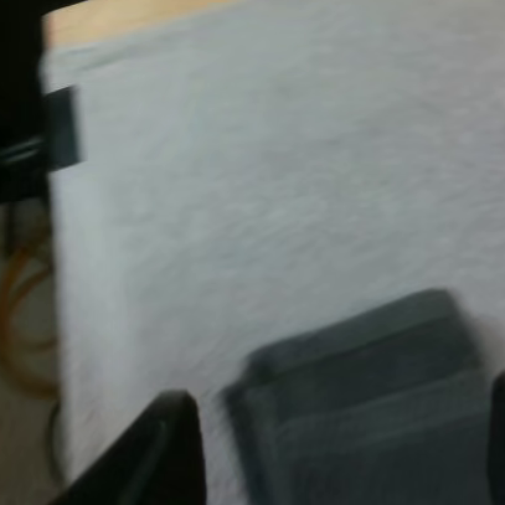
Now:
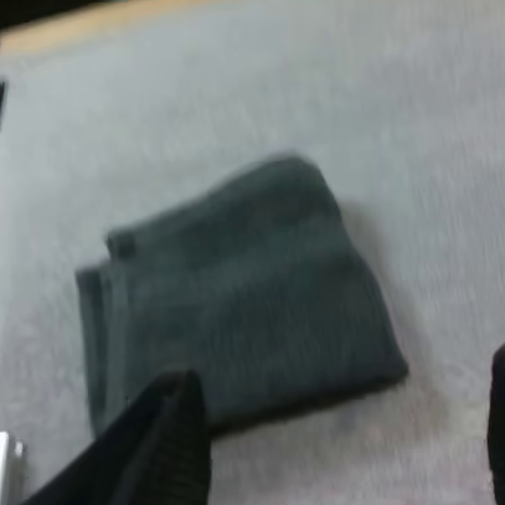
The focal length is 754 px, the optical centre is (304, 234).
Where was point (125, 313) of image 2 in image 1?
[273, 452]
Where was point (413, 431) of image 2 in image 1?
out of view
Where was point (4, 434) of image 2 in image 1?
out of view
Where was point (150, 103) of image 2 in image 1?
[239, 118]
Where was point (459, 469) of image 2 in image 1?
out of view
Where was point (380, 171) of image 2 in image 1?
out of view
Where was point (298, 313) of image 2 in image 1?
[457, 483]
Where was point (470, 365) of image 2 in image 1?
out of view
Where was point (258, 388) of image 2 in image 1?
out of view
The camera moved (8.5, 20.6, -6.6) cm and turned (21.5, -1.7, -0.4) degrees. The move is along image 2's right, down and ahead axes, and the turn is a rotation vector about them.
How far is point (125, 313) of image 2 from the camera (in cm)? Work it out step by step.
In image 1: (273, 452)
Lens distortion: small
Without the rotation = (273, 452) rotated by (-21.5, 1.7, 0.4) degrees = (288, 815)
Disparity in y = 815 - 313 = 502 px
Pixels from centre = 815 - 234 = 581 px
Depth = (focal length * move down - pixels from centre * move ahead) / disparity = (754 * 20.6 - 581 * (-6.6)) / 502 = (15532.4 - (-3834.6)) / 502 = 19367 / 502 = 38.6 cm
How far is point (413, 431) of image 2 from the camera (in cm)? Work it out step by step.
In image 1: out of view, so can't triangulate
Depth ≈ 32.1 cm
